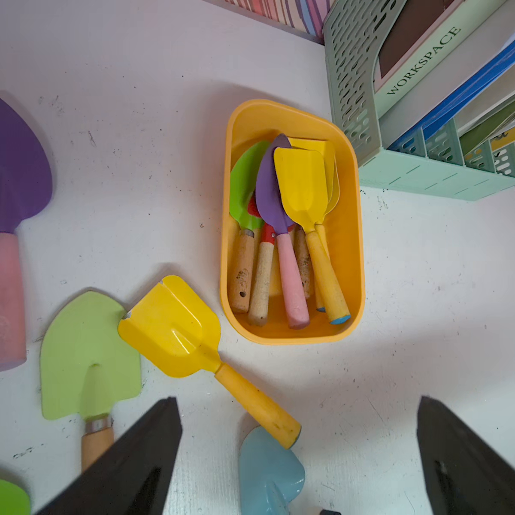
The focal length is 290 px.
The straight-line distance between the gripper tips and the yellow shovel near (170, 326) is 0.23 m.
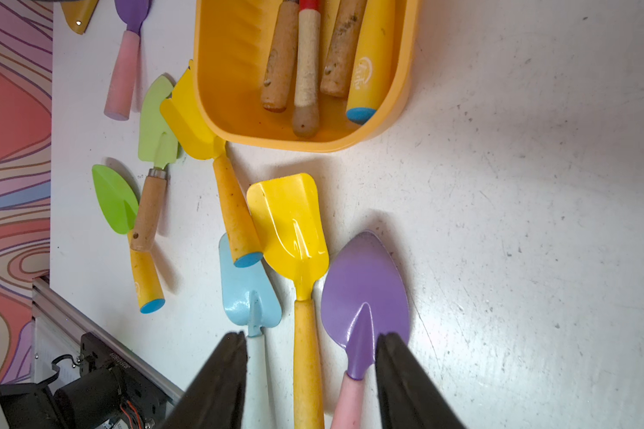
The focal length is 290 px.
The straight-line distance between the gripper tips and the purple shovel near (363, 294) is 0.14 m.
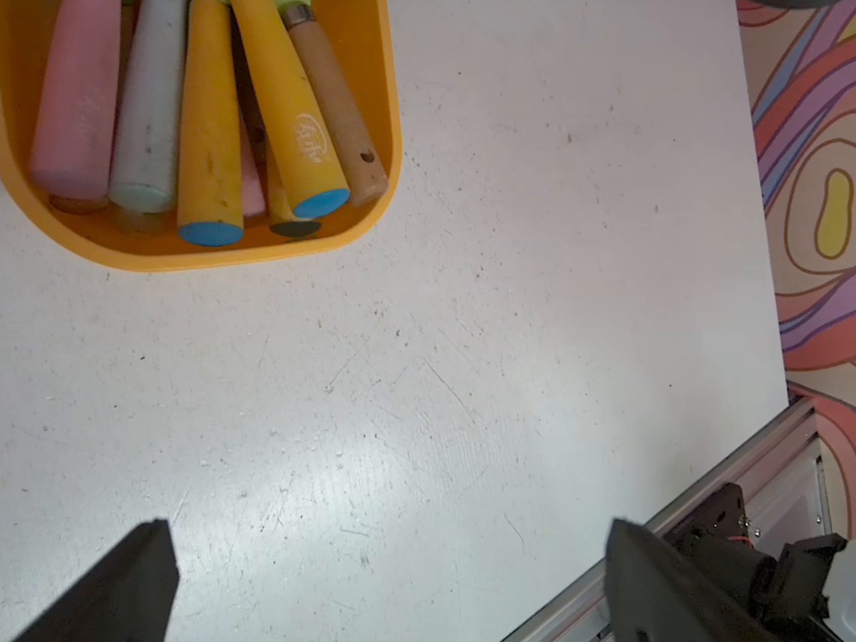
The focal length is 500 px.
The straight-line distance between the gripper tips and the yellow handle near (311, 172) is 0.14 m.
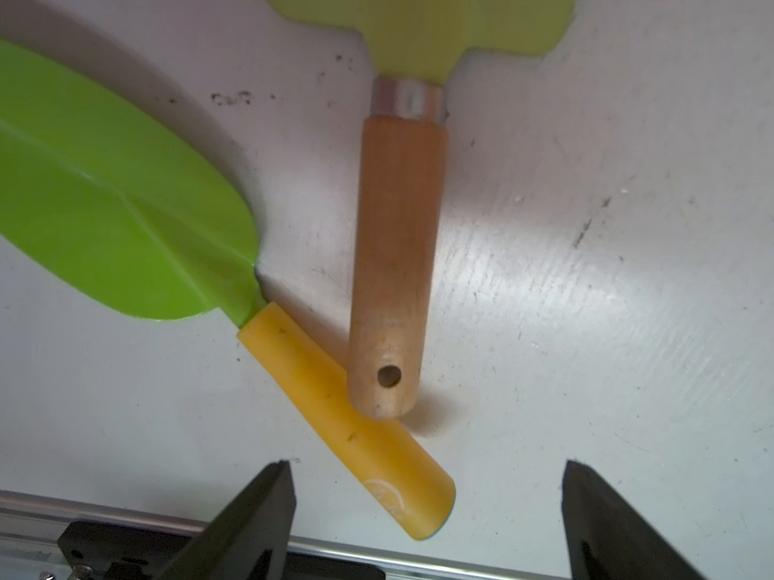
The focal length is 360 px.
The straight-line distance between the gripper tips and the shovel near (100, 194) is 0.12 m.
